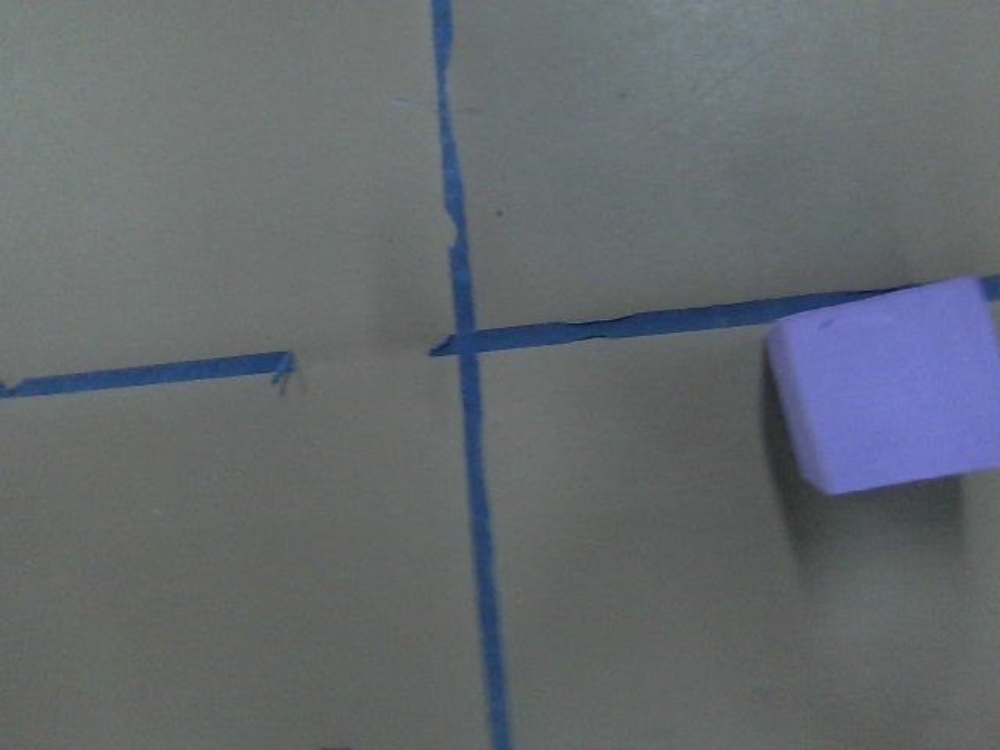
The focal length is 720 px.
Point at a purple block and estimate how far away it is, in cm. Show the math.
Location: (886, 378)
Edge pixels: (872, 298), (911, 480)
Size in pixels = √((911 - 872)² + (480 - 298)²) = 186 px
Physical size ≈ 6.8 cm
Distance = focal length × physical size / size in pixels = 720 × 6.8 / 186 = 26.3 cm
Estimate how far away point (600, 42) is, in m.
0.32
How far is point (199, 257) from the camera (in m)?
0.37
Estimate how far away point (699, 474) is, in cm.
30.7
